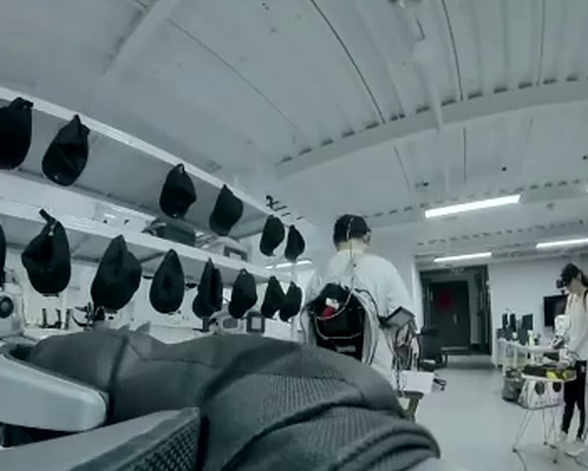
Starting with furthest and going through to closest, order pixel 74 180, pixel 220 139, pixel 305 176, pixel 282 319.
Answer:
pixel 305 176
pixel 220 139
pixel 282 319
pixel 74 180

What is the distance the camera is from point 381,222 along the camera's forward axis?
432.9 cm

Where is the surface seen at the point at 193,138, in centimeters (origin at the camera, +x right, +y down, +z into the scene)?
(-96.5, -101.9, 240.7)

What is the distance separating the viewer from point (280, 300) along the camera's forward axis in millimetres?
1512

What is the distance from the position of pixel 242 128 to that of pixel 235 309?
184.5 centimetres

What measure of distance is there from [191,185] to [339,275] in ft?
2.546

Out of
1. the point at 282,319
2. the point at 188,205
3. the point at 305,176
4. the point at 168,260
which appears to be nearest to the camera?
the point at 168,260

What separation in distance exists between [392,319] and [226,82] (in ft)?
6.581

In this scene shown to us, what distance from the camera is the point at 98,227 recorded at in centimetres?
72.8

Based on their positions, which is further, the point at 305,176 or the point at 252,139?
the point at 305,176

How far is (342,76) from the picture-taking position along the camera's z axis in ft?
6.340

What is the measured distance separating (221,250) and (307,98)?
1.495 m

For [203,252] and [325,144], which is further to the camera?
[325,144]

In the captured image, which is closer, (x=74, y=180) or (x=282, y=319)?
(x=74, y=180)

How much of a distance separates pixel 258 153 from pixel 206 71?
1127mm

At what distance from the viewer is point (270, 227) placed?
1.615 meters

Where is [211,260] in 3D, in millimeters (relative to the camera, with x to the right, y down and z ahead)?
(-389, 115, 1162)

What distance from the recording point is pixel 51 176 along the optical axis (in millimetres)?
597

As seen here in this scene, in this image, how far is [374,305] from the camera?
1.039 m

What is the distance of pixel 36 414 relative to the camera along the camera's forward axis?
65 millimetres

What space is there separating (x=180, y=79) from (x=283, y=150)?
1.288 metres

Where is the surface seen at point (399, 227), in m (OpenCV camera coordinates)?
(1.770, -0.171, 4.330)

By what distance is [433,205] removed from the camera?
12.913 ft
